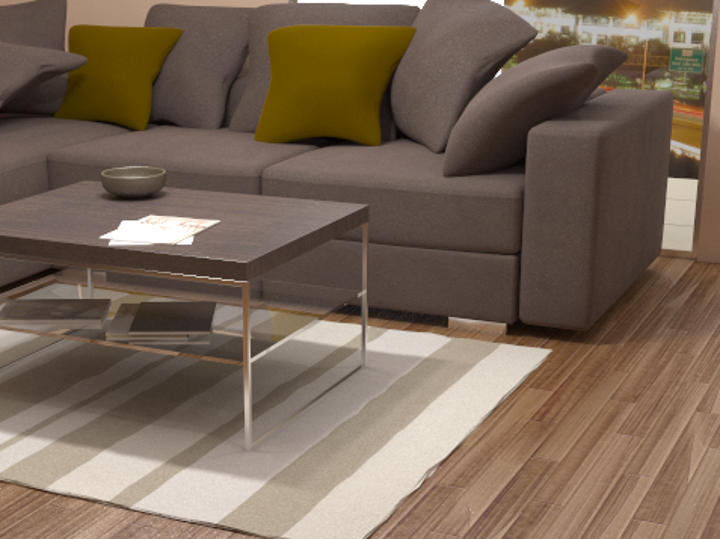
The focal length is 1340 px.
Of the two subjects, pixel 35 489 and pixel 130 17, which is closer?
pixel 35 489

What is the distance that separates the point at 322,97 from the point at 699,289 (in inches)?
67.5

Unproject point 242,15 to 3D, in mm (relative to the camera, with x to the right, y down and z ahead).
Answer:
(-545, -1164, 6212)

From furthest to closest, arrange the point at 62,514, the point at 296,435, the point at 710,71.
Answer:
the point at 710,71 → the point at 296,435 → the point at 62,514

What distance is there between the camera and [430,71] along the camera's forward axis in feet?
17.5

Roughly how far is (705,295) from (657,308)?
12.2 inches

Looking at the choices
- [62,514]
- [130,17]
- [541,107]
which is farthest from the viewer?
[130,17]

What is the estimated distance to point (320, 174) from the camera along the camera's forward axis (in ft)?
16.5

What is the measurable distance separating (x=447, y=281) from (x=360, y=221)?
27.8 inches

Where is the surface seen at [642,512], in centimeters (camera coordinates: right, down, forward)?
(71, 62, 342)

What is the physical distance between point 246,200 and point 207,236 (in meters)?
0.55

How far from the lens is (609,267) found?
4.91m

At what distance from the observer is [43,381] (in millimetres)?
4330

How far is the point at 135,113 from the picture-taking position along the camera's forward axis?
6.07 meters

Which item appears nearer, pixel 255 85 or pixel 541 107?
pixel 541 107

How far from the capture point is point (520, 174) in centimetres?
497

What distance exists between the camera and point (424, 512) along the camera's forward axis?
340cm

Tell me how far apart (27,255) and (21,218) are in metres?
0.29

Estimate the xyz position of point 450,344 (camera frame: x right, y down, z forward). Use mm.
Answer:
(318, 269, 4775)

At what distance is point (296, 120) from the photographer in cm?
556

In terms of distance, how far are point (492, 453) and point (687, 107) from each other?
8.75 ft

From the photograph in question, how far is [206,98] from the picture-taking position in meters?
6.09

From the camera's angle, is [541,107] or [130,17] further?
[130,17]
